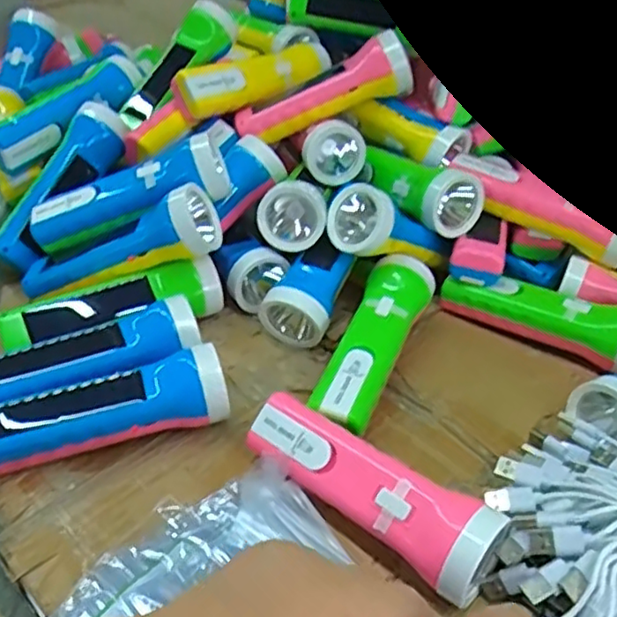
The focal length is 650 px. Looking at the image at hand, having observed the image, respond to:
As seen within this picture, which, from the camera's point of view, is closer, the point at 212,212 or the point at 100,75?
the point at 212,212

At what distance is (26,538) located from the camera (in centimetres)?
37.2

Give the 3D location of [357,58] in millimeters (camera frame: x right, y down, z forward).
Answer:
(44, -224, 586)

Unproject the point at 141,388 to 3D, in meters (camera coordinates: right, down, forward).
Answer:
(-0.108, 0.051, 0.421)

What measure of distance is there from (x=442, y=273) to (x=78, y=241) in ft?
0.996

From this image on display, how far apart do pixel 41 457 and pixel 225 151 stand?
0.310 metres

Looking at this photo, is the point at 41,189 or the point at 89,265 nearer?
the point at 89,265

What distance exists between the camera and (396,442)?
44.8 centimetres

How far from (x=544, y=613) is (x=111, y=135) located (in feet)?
1.693

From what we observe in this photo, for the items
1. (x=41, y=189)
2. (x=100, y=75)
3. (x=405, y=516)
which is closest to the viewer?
(x=405, y=516)

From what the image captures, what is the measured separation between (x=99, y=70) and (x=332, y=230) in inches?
12.25

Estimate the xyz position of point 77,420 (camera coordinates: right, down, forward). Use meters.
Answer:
(-0.142, 0.068, 0.401)

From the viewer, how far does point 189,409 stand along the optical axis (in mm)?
418

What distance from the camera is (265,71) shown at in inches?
24.00

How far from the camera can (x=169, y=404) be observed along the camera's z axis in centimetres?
41.6

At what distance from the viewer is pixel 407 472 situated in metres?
0.371

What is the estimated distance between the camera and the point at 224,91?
589 millimetres

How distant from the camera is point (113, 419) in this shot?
0.409 metres

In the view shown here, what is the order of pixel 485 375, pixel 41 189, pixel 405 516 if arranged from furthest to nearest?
pixel 41 189 > pixel 485 375 > pixel 405 516

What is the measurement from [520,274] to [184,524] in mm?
369

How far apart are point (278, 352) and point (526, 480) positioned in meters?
0.212

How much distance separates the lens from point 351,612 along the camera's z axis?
25.6 centimetres

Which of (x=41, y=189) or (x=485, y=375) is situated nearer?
(x=485, y=375)
